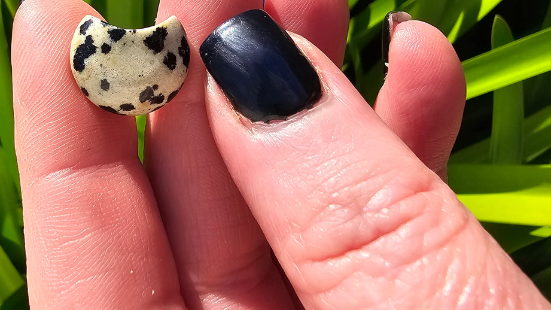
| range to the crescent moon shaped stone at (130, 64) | 75 millimeters |
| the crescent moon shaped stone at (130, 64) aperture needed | 14 millimeters |
